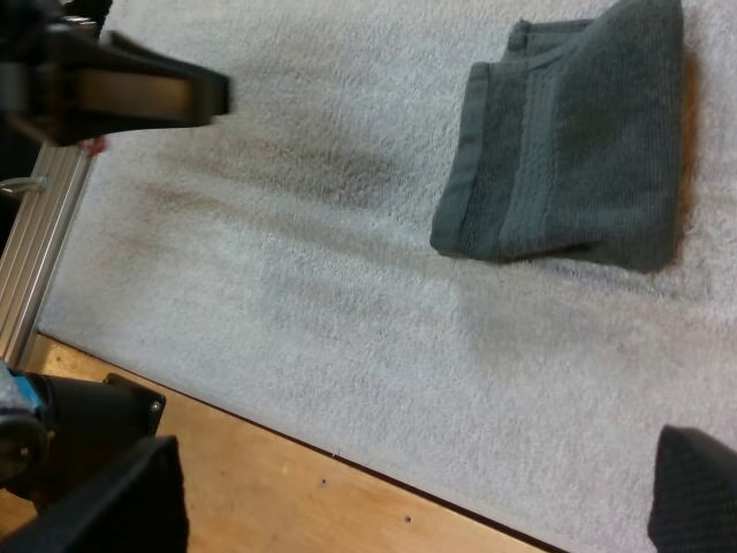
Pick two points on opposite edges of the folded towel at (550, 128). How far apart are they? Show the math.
True size ≈ 12.9 cm
Edges: (461, 122), (681, 137)
Size in pixels = √((681 − 461)² + (137 − 122)²) = 221 px
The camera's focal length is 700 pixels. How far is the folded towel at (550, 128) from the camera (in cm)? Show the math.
Depth = focal length × true size / size in pixels = 700 × 12.9 / 221 = 40.9 cm
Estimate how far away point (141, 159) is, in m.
0.678
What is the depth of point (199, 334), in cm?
58.4
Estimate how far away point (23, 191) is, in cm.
76.7
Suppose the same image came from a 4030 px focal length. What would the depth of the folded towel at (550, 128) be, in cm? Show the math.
Depth = focal length × true size / size in pixels = 4030 × 12.9 / 221 = 235.2 cm
